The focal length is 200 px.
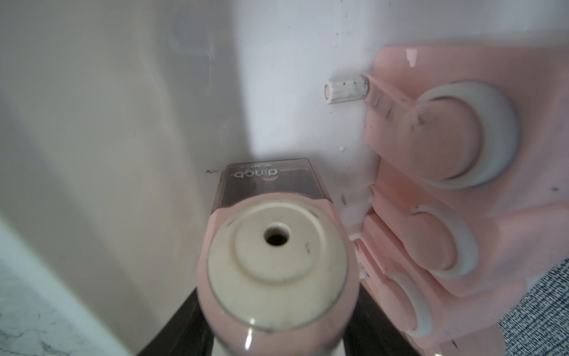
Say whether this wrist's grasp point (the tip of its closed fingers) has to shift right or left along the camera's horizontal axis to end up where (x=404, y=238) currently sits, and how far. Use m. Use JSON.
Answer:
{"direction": "right", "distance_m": 0.075}

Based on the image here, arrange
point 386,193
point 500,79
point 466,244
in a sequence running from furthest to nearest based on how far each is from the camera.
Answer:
point 386,193
point 466,244
point 500,79

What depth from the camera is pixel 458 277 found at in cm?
10.0

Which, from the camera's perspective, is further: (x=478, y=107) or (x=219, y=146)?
(x=219, y=146)

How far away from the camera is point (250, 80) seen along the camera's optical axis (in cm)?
9.7

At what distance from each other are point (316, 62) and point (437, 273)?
0.121 meters

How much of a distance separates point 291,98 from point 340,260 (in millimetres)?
77

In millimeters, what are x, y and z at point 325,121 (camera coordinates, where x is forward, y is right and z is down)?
(119, 29, -28)

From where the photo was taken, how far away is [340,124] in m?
0.122

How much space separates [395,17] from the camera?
100 millimetres

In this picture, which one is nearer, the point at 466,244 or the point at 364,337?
the point at 364,337

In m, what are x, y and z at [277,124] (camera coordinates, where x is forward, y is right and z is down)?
(0.112, 0.000, -0.025)

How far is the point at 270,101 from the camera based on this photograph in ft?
0.342

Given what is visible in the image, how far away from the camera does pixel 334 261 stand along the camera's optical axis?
2.53 inches

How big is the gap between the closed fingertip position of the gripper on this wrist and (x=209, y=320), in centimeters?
4.3

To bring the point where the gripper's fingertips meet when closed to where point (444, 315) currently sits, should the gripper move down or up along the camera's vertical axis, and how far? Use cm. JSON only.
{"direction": "down", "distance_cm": 2.6}

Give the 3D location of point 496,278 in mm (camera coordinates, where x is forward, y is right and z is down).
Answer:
(95, 105, 47)

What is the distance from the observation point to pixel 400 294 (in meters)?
0.134

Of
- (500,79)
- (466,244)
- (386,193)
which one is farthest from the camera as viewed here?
(386,193)

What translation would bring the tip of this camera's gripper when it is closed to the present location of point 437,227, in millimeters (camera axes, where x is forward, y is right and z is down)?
(5, 80, -25)

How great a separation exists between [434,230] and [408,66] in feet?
0.248

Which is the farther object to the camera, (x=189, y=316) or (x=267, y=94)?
(x=267, y=94)

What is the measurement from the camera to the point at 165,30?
3.12 inches

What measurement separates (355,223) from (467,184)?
110 millimetres

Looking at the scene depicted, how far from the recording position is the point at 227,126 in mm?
106
